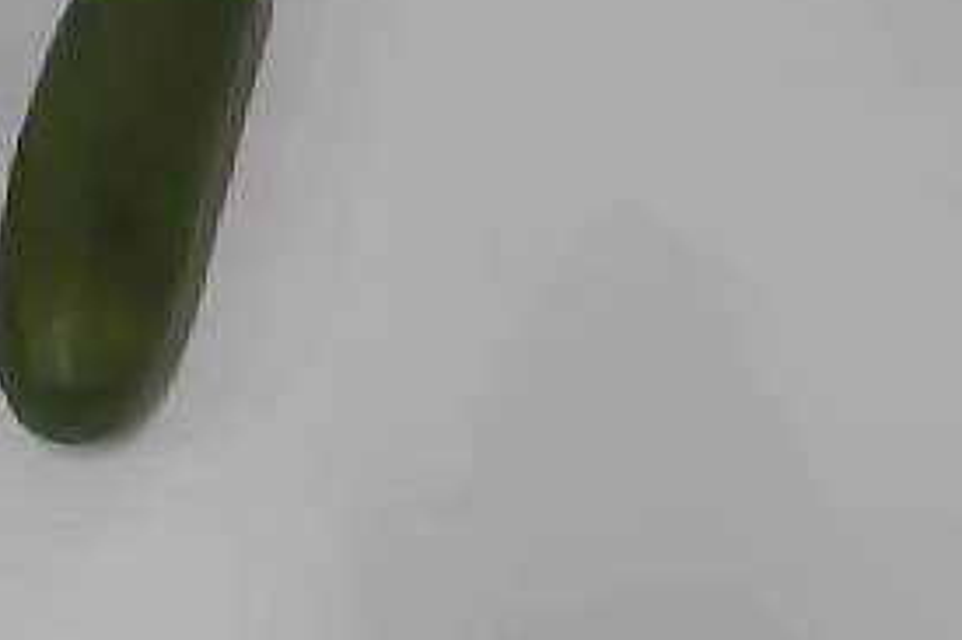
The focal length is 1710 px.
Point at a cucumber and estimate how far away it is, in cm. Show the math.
Location: (120, 173)
Edge pixels: (23, 131), (227, 182)
Span in the image = √((227 - 23)² + (182 - 131)²) = 210 px
Actual span ≈ 5.5 cm
Distance from the camera = focal length · actual span / span in the image = 1710 · 5.5 / 210 = 44.8 cm
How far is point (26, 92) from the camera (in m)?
0.471
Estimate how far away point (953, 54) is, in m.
0.485
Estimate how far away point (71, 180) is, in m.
0.404
